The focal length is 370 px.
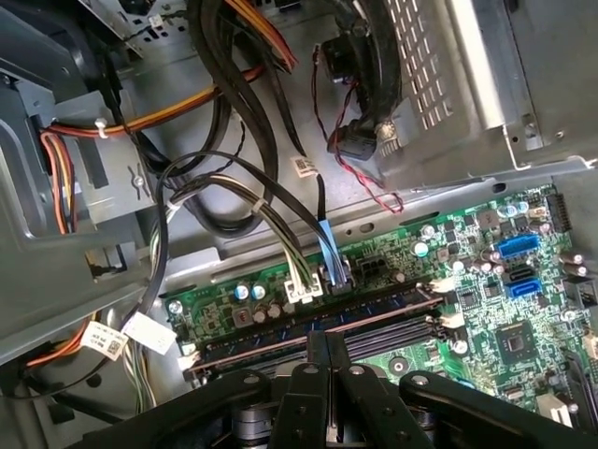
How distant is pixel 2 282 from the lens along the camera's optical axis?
11.8 cm

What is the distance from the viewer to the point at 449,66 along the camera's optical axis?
99 millimetres

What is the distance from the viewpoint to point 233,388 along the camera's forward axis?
9.8 centimetres

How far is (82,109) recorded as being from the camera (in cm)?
17.3

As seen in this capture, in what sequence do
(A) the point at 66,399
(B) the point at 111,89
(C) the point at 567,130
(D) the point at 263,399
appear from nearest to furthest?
(D) the point at 263,399, (B) the point at 111,89, (C) the point at 567,130, (A) the point at 66,399

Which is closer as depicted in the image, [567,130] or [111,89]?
[111,89]

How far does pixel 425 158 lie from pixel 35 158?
0.711 feet

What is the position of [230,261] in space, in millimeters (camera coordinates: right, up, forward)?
(-43, -21, 230)

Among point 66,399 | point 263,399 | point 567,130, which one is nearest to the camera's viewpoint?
point 263,399

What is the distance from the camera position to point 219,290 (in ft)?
0.729

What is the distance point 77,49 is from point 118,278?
0.112 m

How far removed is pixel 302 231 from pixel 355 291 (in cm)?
4.8

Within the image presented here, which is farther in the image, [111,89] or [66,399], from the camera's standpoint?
[66,399]

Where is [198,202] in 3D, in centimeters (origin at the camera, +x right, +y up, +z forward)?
(-6.3, 1.6, 23.1)

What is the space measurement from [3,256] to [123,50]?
0.136 m

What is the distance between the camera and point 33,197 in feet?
0.689

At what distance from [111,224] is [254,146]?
92 mm

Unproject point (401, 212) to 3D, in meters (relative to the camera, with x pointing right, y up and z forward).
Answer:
(0.063, 0.010, 0.227)

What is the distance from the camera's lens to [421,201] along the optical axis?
227mm

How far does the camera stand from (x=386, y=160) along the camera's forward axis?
0.200 m

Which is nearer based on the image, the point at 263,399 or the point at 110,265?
the point at 263,399

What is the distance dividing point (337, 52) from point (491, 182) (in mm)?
122

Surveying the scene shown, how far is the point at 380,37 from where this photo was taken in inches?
5.03
